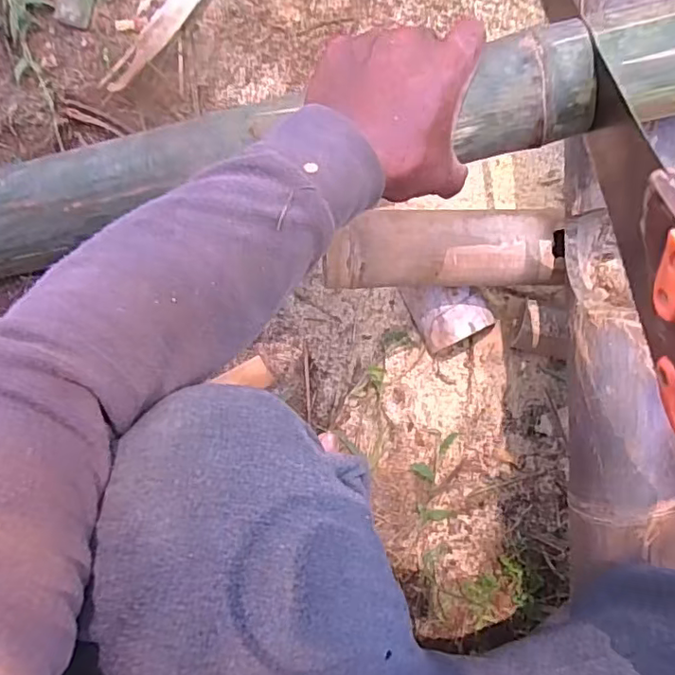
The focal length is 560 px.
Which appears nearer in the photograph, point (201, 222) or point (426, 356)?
point (201, 222)

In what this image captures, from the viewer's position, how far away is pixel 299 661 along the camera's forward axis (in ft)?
0.709

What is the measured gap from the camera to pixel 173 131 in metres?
0.403

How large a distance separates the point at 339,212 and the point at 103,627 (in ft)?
0.756

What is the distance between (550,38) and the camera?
36.2 centimetres

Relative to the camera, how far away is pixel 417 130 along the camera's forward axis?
13.23 inches

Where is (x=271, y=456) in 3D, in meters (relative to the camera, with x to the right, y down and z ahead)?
(-0.026, 0.047, 0.215)

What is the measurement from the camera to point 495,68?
366 millimetres

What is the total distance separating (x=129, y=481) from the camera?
8.42 inches

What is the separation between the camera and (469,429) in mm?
590

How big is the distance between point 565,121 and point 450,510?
1.276 ft

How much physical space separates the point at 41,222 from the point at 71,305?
0.211 meters

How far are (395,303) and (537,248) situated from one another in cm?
16.3

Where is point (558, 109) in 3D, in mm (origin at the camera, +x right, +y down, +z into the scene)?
(144, -146, 368)

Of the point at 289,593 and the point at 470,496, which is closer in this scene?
the point at 289,593

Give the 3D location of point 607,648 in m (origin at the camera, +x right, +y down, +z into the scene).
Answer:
(0.192, 0.221, 0.364)

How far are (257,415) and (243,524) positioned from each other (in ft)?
0.174

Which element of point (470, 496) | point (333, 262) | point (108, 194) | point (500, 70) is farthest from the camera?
point (470, 496)

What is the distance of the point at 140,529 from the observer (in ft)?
0.654

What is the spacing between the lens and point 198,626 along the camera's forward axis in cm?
19.3

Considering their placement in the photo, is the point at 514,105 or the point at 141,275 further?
the point at 514,105

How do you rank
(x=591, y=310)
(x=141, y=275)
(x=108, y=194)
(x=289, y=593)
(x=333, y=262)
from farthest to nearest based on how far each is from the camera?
1. (x=333, y=262)
2. (x=591, y=310)
3. (x=108, y=194)
4. (x=141, y=275)
5. (x=289, y=593)

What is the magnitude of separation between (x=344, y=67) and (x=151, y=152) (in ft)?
0.473
